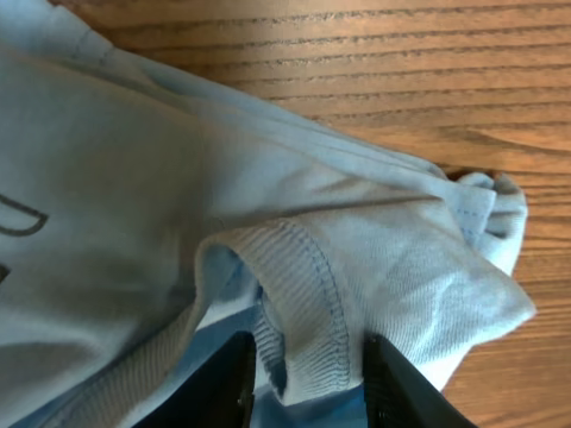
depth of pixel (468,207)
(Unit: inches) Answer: The camera is 5.6 inches from pixel (468,207).
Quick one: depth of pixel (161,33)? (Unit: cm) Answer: 12.4 centimetres from the camera.
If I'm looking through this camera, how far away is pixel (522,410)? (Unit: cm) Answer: It's about 21.7 centimetres away.
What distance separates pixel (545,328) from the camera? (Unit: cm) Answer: Its depth is about 19.5 centimetres.
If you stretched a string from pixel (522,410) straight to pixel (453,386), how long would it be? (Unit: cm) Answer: Just about 5.7 centimetres.
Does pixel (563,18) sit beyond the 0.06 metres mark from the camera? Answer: yes
